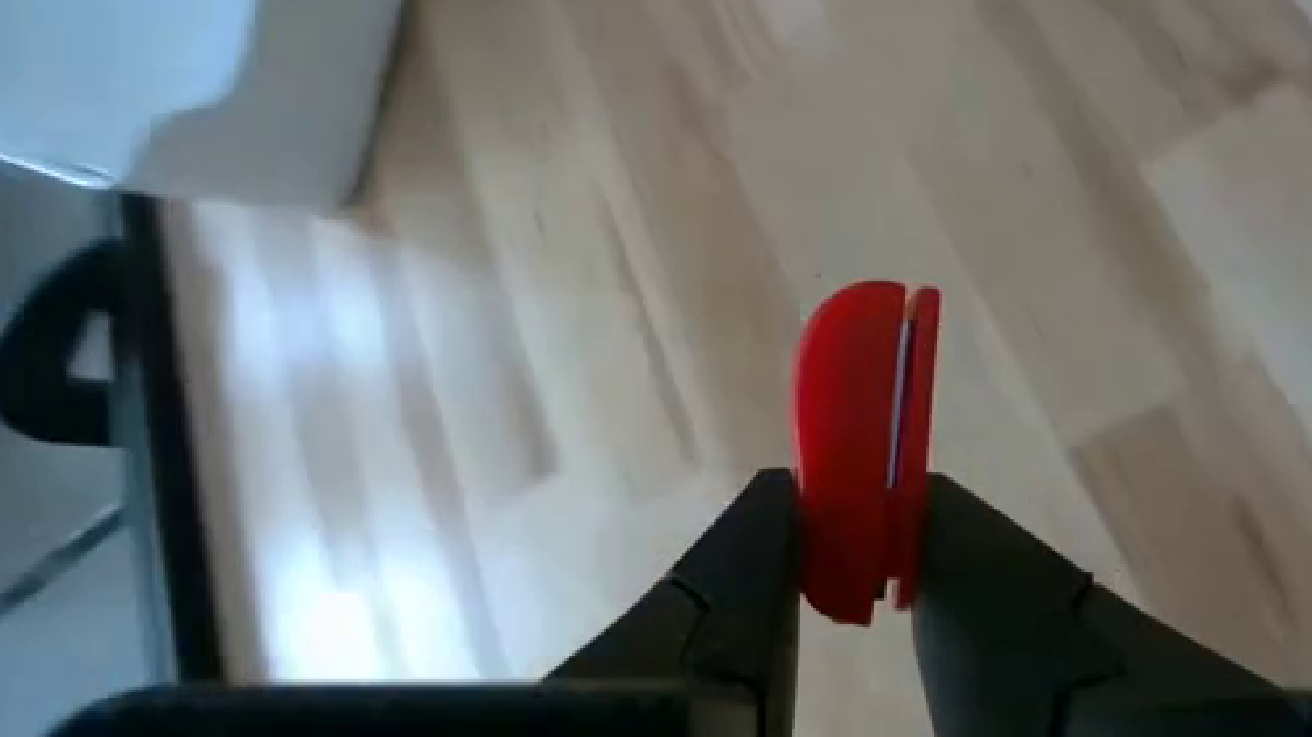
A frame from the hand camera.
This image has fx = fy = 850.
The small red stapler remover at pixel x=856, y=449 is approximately 1.5 centimetres in width.
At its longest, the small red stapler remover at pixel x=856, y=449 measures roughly 4.0 centimetres.
